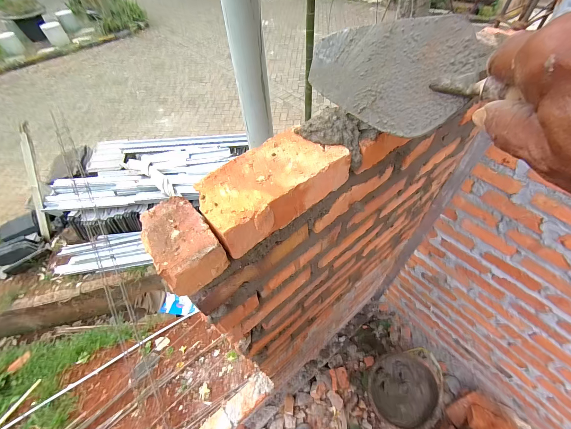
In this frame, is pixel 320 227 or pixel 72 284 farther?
pixel 72 284

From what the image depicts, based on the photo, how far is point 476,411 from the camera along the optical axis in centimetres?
93.2

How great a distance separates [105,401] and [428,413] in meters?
1.838

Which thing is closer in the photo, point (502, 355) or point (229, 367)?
point (502, 355)

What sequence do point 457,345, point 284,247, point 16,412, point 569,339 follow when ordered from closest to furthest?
1. point 284,247
2. point 569,339
3. point 457,345
4. point 16,412

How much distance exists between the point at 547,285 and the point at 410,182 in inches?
22.79

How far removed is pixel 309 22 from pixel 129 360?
2558 mm

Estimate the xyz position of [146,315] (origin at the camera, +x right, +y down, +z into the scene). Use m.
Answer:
(-1.152, 0.834, 2.080)

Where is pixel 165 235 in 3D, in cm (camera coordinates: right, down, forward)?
(-10.1, 1.8, 21.1)

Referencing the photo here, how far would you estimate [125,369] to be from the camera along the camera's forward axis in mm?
1725

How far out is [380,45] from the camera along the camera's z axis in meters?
0.214

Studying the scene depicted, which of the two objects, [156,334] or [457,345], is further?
[156,334]

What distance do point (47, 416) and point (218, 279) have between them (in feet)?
7.156

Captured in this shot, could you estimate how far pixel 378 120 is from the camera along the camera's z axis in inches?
9.12

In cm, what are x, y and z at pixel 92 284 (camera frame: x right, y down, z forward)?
(-163.0, 58.6, 211.9)

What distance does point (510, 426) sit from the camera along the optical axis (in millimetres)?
942

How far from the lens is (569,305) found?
66.4 centimetres

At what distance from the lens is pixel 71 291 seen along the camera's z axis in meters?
2.103

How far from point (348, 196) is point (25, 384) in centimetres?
259.6

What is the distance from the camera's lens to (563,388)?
2.615 ft

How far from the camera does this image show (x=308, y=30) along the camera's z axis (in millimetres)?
1609

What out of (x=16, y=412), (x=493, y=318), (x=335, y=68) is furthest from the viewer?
(x=16, y=412)

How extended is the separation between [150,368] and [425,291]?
1.791 m
